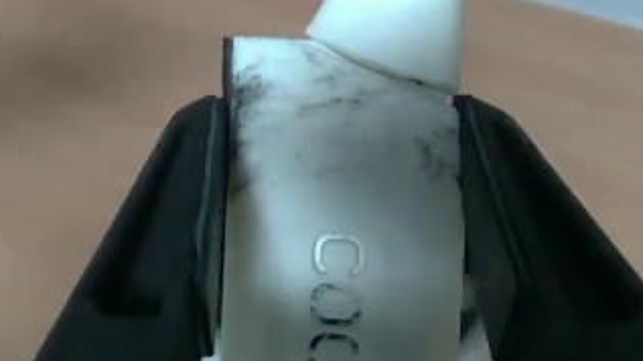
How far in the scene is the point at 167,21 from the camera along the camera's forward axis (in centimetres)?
69.8

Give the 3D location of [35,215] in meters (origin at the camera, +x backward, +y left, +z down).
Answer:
(-0.536, 0.235, 0.029)

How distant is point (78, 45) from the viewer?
0.680m

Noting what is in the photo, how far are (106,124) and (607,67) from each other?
0.457m

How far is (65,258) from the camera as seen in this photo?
506 millimetres

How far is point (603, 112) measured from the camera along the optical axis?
0.566 metres

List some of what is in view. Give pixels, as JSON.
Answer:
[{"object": "knife", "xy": [343, 258]}]

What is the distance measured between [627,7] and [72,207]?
1.751 feet

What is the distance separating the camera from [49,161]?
1.887 ft

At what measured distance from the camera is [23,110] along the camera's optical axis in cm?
62.0

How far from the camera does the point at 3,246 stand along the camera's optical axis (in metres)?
0.518

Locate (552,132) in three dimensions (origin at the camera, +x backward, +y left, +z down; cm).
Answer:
(-55.3, -19.0, -4.0)

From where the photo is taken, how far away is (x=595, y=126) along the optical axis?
0.554m
